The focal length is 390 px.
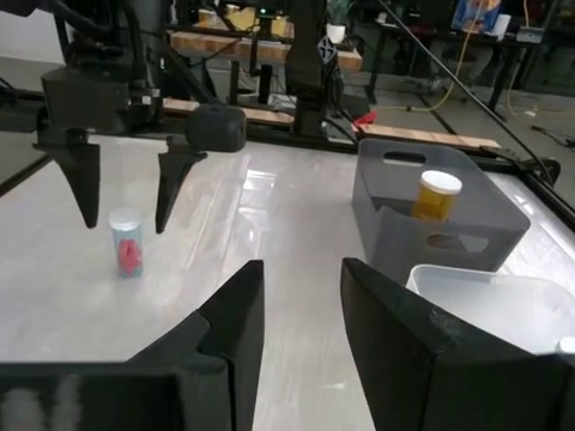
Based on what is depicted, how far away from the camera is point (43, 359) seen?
270 mm

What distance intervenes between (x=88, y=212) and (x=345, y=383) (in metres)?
0.25

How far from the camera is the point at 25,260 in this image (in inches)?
13.94

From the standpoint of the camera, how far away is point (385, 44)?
3.91 metres

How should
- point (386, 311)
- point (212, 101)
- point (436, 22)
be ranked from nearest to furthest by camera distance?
point (386, 311) < point (212, 101) < point (436, 22)

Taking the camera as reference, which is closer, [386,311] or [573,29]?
[386,311]

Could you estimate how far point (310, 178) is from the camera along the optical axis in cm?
57.3

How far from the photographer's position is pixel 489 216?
15.97 inches

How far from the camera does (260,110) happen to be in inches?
29.82

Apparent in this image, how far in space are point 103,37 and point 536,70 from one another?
4578 millimetres

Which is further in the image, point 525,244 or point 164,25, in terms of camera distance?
point 525,244

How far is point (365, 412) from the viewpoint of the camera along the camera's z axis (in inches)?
10.62

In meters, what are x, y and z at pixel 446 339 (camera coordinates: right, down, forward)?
(0.026, 0.020, 0.064)

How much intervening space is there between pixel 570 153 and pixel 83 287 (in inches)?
154.95

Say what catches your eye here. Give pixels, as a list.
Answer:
- small clear bottle (127, 249)

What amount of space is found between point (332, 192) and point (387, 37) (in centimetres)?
384.4

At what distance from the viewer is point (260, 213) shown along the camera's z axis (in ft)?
1.56

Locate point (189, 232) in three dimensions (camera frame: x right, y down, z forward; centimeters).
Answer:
(-10.7, 1.9, 42.4)
